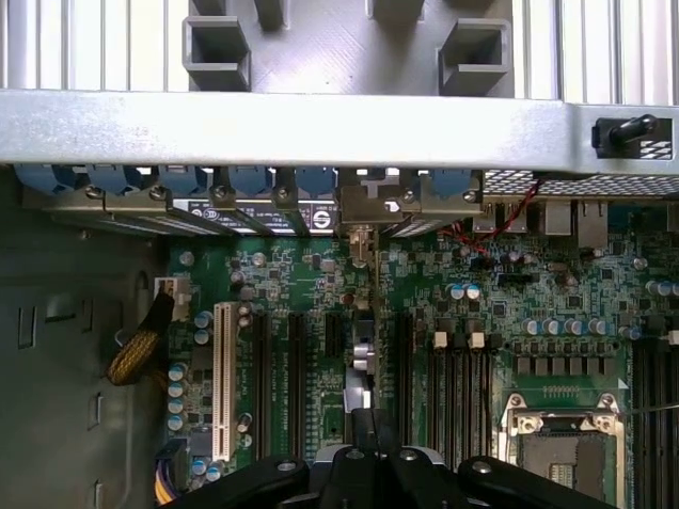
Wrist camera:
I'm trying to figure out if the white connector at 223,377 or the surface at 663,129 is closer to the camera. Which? surface at 663,129
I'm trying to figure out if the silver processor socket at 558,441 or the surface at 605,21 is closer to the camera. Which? silver processor socket at 558,441
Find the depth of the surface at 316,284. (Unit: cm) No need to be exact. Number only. 25
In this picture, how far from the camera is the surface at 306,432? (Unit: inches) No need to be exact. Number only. 10
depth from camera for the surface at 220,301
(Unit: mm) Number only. 244
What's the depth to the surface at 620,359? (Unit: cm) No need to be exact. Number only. 25
